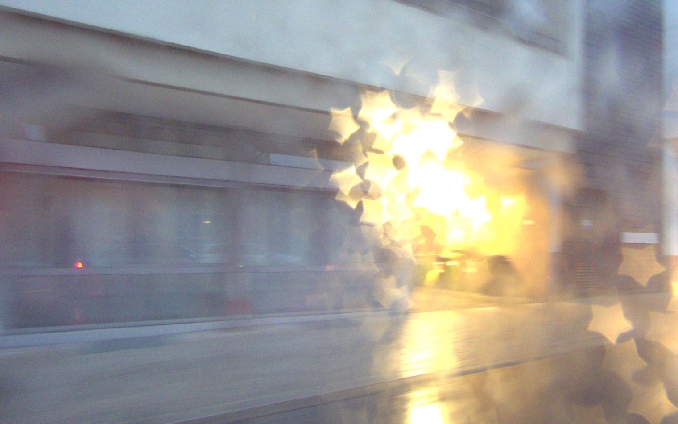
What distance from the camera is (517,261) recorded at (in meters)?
11.1

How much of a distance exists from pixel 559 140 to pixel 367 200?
387 cm

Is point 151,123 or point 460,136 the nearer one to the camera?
point 151,123

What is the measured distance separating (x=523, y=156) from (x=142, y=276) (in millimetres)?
7590

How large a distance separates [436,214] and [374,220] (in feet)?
20.0

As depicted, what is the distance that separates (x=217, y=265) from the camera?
7099mm

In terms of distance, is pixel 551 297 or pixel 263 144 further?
pixel 551 297

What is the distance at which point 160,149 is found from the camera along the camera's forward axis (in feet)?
22.6

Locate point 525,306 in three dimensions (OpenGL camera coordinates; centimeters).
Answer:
(389, -190, -884)

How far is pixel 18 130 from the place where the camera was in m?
6.18

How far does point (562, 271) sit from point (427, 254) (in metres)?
4.36

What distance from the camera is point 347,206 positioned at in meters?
8.55

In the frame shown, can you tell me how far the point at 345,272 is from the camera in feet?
27.1

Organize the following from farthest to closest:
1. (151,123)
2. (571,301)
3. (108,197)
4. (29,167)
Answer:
(571,301) > (151,123) > (108,197) > (29,167)

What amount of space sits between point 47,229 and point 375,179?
16.6 ft

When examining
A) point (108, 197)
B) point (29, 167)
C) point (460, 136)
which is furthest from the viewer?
point (460, 136)

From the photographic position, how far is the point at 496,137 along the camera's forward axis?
303 inches

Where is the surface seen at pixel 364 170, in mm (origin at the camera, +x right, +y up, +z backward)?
(491, 743, -8201)

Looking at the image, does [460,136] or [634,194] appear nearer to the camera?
[460,136]

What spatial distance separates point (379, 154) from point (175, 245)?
4191 mm

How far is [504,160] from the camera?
31.6 feet

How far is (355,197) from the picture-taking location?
8448 mm

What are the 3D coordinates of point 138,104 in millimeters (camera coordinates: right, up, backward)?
(-2812, 1450, -6467)
